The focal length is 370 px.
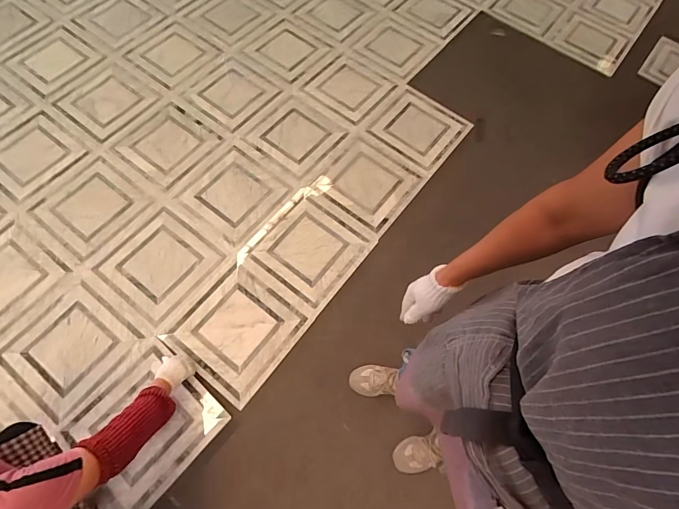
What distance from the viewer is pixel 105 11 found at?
1896 mm

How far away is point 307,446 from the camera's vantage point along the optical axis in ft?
3.874

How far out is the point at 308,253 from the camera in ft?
4.679

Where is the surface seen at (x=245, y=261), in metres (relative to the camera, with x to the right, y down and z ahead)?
(-0.356, 0.025, 1.382)

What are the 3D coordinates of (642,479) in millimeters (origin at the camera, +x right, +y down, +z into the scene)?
(164, 122, 198)

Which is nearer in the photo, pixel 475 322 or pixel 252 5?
pixel 475 322

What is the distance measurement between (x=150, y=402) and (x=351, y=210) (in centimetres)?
94.3

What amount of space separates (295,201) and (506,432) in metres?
1.234

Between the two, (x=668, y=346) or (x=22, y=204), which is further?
(x=22, y=204)

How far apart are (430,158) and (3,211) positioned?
1.754 meters

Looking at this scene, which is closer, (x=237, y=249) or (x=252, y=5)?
(x=237, y=249)

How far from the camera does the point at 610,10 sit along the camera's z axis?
1946mm

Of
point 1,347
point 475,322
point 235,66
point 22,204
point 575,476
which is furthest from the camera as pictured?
point 235,66

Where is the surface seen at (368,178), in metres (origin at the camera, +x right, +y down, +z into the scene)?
(0.121, -0.318, 1.536)

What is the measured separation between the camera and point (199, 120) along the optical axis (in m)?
1.627

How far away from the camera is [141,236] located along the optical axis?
4.681 ft

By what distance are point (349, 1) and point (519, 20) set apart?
87.2 centimetres

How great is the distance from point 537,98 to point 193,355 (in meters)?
1.899

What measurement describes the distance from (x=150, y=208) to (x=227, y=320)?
576 millimetres

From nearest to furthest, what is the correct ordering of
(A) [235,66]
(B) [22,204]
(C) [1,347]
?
(C) [1,347] < (B) [22,204] < (A) [235,66]

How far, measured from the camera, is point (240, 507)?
110.8 cm

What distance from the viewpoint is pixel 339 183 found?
1.521 metres

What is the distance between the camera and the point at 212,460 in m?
1.130
